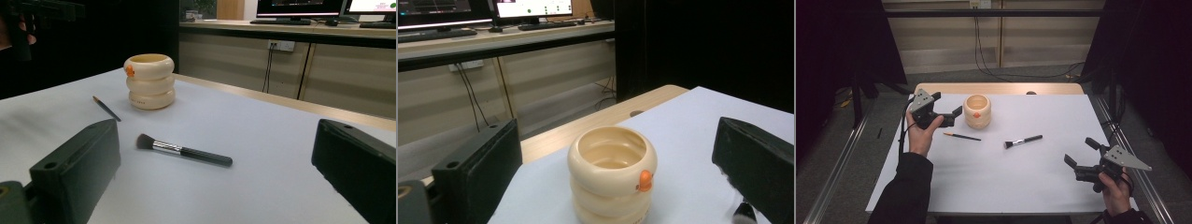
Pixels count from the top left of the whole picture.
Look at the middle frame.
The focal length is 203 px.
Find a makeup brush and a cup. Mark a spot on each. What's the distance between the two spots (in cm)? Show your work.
Makeup brush: at (744, 213), depth ≈ 24.2 cm
Cup: at (612, 179), depth ≈ 19.4 cm
Gap in the image plane ≈ 17.2 cm
Depth gap = 24.2 − 19.4 = 4.8 cm
Distance = √(gap in the image plane² + depth gap²) = √(17.2² + 4.8²) = 17.9 cm
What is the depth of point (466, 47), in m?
0.916
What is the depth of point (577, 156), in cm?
21.5
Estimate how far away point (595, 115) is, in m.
0.530
